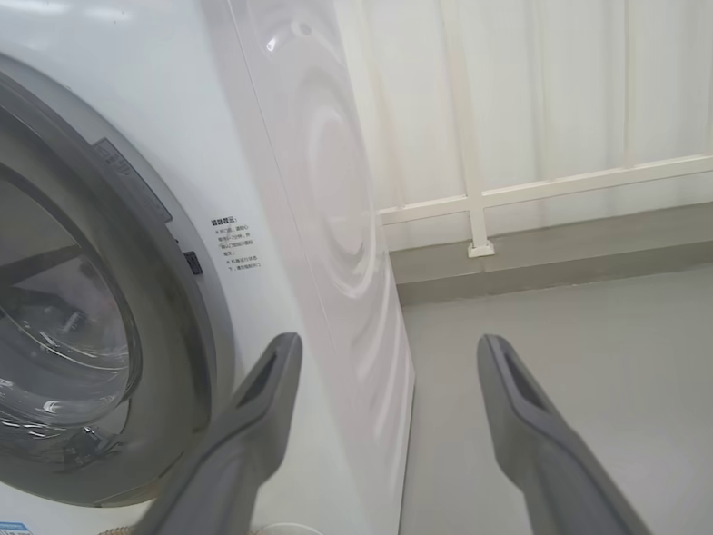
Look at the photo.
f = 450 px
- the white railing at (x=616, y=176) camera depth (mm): 1230
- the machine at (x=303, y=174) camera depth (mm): 467
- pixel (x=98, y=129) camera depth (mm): 355
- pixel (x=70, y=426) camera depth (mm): 512
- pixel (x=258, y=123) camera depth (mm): 383
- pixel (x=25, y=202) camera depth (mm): 439
